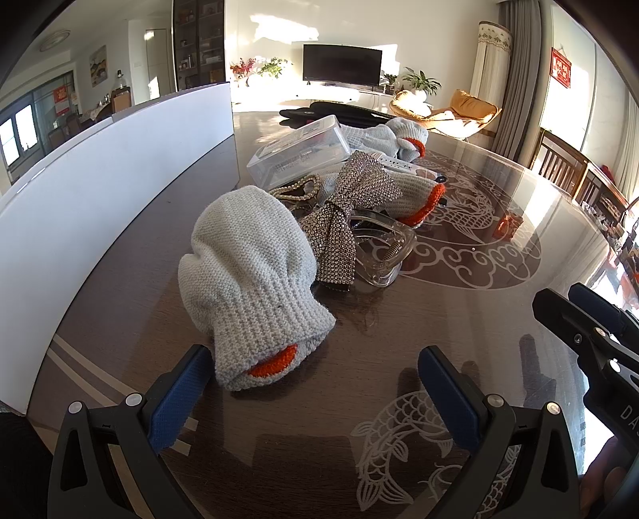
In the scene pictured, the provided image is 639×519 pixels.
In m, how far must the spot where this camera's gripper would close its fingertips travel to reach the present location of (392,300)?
0.054

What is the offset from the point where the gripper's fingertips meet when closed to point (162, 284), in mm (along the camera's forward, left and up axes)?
(13, 101, 30)

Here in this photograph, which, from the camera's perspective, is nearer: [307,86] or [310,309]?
[310,309]

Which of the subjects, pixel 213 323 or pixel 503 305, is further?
pixel 503 305

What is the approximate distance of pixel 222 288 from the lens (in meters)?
0.092

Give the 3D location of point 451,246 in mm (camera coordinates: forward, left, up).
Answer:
(180, -115, 26)

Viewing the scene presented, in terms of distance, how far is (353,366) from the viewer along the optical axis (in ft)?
0.376

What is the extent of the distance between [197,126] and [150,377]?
308 mm

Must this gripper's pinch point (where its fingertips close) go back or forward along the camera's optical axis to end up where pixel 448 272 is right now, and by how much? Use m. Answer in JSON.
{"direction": "forward", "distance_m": 0.029}

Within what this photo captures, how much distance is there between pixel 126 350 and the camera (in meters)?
0.110

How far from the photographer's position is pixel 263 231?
9.9 cm

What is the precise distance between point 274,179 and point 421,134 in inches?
9.08

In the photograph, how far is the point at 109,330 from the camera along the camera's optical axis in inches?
4.57

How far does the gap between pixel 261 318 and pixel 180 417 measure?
52 mm

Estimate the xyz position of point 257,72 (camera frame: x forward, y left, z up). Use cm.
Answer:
(211.7, 66.4, 243.6)

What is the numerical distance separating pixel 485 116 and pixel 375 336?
85.19 inches

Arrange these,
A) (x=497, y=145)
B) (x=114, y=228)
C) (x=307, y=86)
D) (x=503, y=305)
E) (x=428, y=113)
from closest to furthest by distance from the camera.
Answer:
(x=503, y=305) < (x=114, y=228) < (x=428, y=113) < (x=497, y=145) < (x=307, y=86)

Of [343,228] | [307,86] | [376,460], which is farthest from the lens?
[307,86]

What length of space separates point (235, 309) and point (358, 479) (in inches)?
3.57

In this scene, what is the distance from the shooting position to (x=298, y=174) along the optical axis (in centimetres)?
20.0

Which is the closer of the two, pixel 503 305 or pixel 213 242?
pixel 213 242

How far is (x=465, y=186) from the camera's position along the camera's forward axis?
10.52 inches

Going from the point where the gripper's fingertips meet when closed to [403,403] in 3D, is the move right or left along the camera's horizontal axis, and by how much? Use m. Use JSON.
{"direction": "right", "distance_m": 0.043}

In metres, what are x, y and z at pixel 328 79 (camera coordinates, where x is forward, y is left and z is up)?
(2.119, -0.174, 2.243)

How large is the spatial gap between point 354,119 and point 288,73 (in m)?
2.694

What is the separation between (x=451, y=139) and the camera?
465 mm

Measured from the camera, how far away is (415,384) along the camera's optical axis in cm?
10.8
